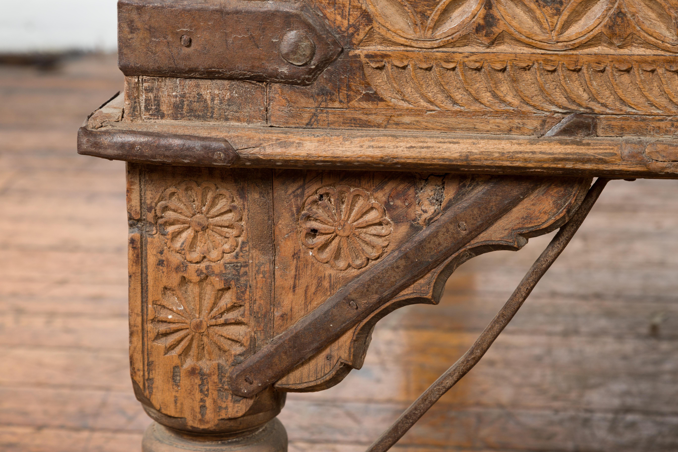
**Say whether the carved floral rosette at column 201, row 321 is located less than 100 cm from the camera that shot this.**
yes

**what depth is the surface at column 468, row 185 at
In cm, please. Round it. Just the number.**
69

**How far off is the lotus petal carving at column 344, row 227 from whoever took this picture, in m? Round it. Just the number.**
0.70

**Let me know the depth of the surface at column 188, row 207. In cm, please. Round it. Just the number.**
71

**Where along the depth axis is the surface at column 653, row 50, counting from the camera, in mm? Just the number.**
658

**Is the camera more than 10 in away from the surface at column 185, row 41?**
yes

